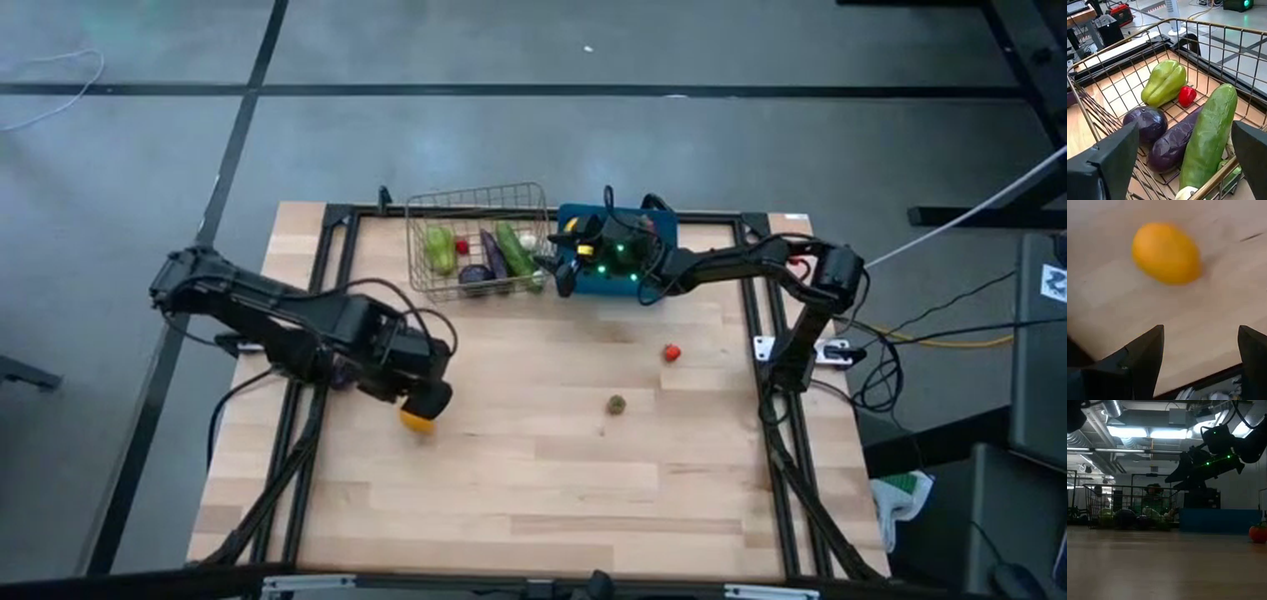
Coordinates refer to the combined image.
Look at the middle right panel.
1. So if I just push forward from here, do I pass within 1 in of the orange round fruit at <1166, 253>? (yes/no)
no
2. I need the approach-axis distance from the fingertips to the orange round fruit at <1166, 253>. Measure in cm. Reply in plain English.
The fingertips would draw even with the orange round fruit at <1166, 253> after a forward move of 8.5 cm.
